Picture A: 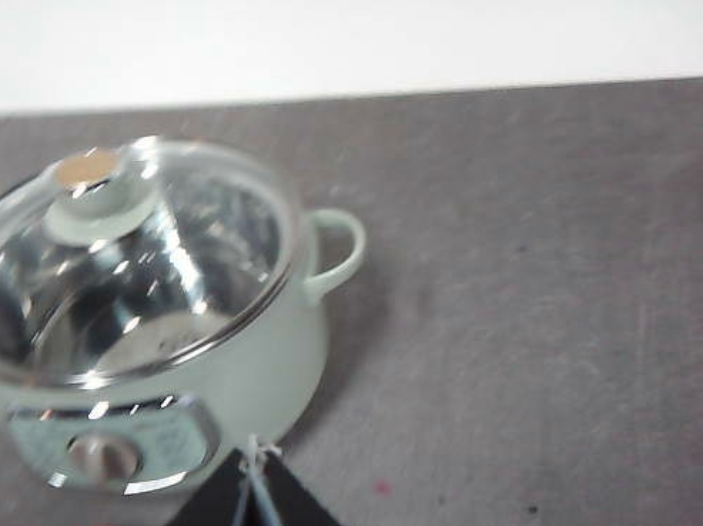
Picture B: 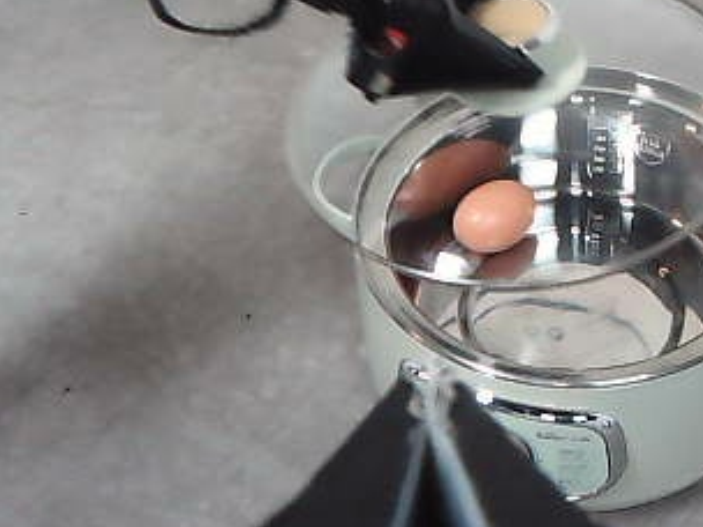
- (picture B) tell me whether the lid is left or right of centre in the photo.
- right
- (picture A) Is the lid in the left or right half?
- left
